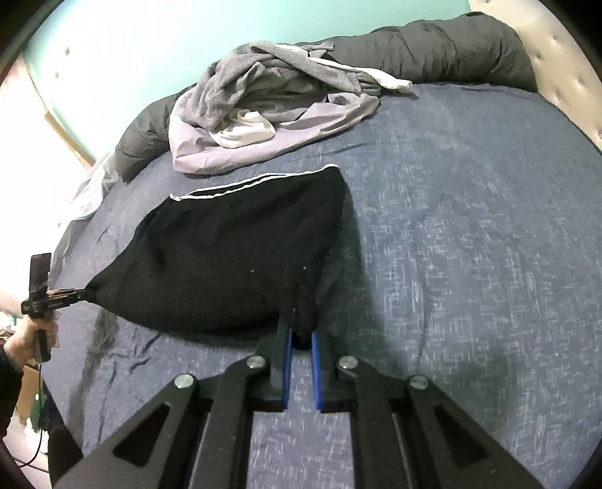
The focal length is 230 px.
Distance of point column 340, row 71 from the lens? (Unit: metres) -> 0.405m
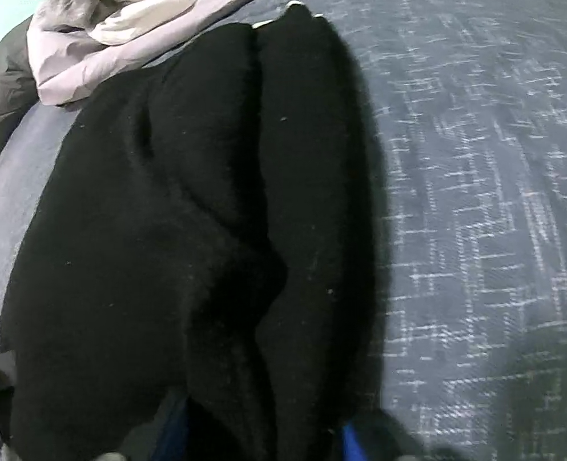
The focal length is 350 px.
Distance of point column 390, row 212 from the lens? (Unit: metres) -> 0.133m
